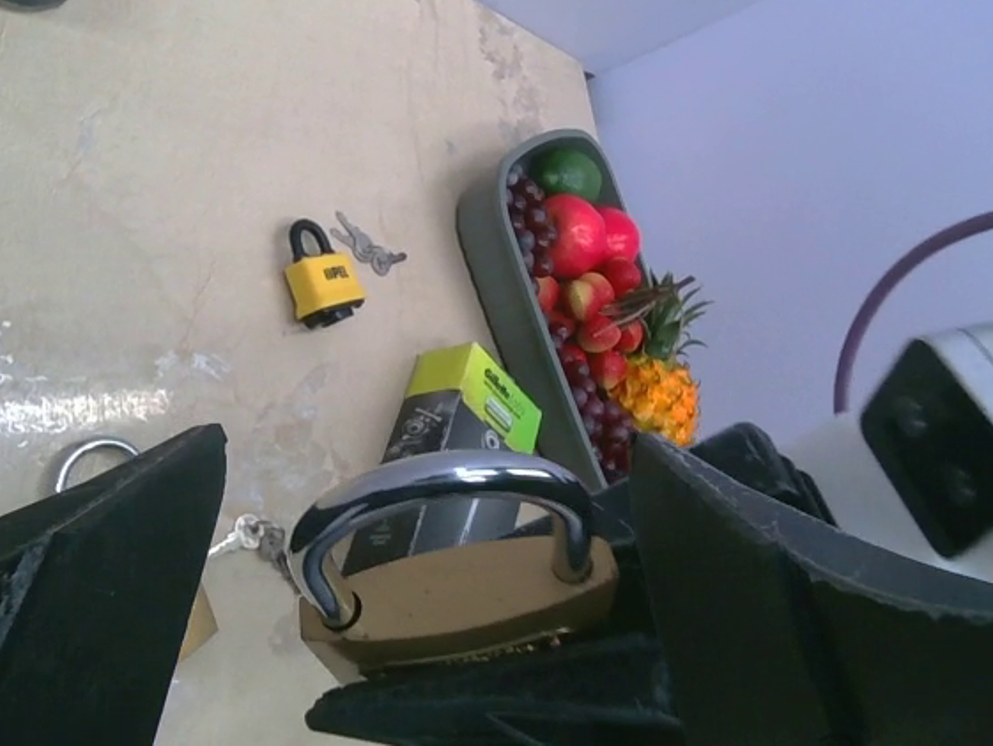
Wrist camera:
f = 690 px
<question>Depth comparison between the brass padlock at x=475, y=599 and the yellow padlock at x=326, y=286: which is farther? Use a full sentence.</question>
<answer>Of the brass padlock at x=475, y=599 and the yellow padlock at x=326, y=286, the more distant from the viewpoint is the yellow padlock.</answer>
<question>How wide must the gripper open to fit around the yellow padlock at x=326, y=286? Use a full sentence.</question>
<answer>The estimated width of the yellow padlock at x=326, y=286 is 4.3 centimeters.</answer>
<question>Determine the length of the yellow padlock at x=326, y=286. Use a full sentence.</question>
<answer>End to end, the yellow padlock at x=326, y=286 spans about 7.0 centimeters.</answer>
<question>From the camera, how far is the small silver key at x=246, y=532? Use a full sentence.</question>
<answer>The camera sees the small silver key at x=246, y=532 at a depth of 38.5 centimeters.</answer>
